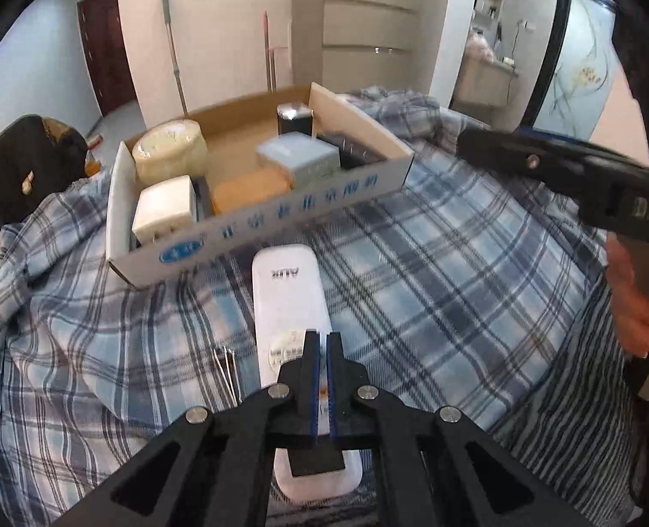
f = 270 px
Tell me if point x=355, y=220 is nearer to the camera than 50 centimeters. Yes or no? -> Yes.
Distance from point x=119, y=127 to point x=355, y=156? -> 338.2 centimeters.
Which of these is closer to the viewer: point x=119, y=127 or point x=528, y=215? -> Point x=528, y=215.
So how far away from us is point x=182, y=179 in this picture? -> 17.8 centimeters.
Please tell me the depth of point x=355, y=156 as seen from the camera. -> 21.1 centimeters.
